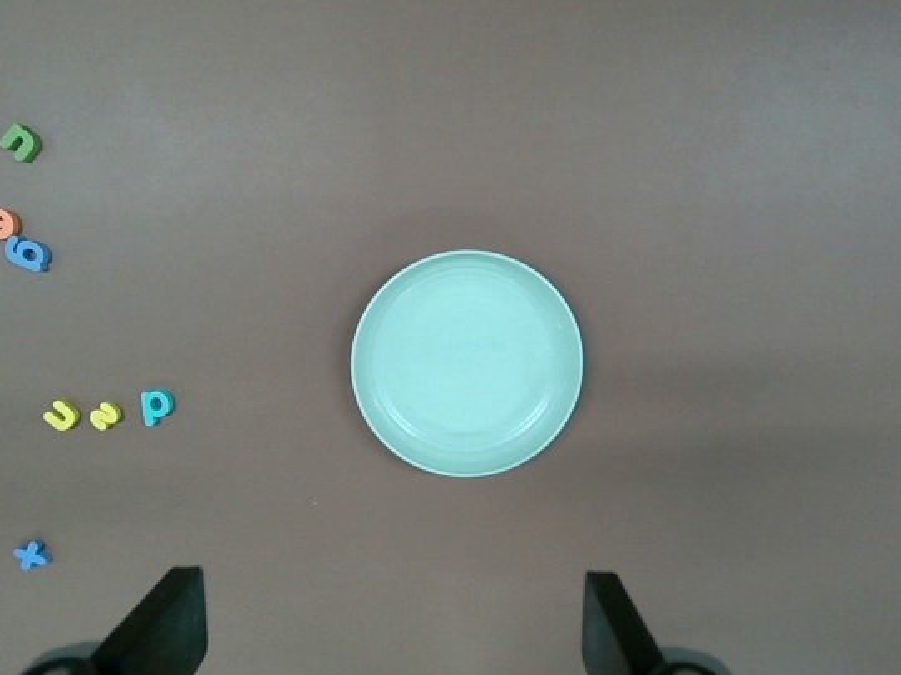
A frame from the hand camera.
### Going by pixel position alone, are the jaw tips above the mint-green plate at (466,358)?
No

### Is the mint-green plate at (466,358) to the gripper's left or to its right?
Right

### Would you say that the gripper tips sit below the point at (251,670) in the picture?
No

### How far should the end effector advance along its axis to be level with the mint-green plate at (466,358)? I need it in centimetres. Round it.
About 41 centimetres

